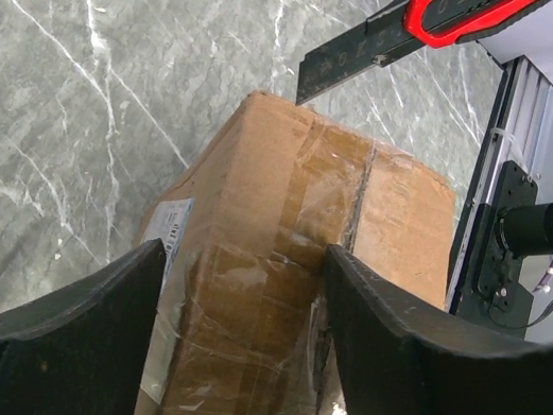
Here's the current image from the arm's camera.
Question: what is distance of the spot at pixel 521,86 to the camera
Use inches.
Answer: 24.9 inches

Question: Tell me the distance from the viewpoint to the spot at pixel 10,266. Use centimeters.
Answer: 28.2 centimeters

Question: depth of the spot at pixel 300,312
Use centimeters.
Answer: 13.8 centimeters

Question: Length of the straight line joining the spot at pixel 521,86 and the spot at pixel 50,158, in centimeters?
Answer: 64.7 centimeters

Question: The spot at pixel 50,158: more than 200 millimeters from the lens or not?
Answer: Yep

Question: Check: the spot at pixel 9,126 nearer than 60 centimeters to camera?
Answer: Yep

